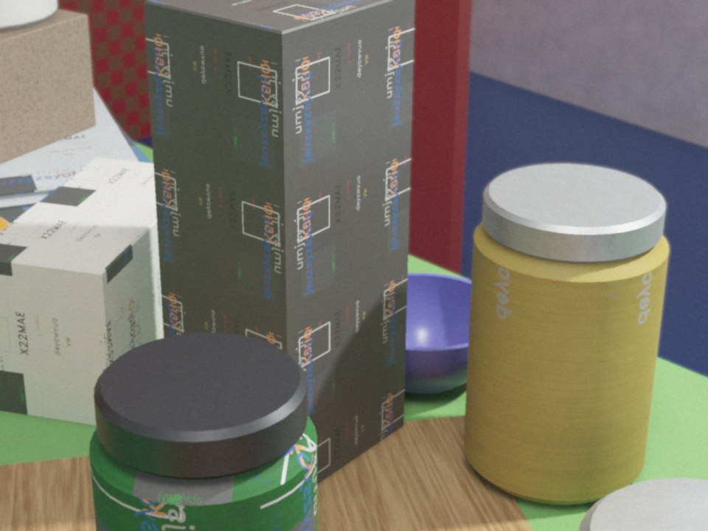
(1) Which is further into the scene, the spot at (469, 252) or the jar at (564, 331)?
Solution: the spot at (469, 252)
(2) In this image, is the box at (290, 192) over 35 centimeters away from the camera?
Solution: yes
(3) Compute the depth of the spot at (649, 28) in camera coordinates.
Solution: 343.5 centimeters
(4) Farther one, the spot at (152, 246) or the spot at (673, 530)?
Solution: the spot at (152, 246)
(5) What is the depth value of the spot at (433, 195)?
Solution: 235.1 centimeters
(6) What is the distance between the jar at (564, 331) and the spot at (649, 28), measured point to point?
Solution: 306.0 centimeters
